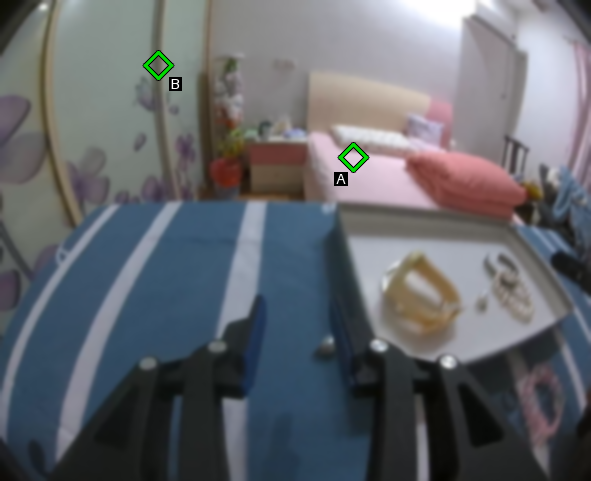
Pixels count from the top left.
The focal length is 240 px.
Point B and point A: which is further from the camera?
Point A.
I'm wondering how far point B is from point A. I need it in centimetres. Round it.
Around 136 centimeters.
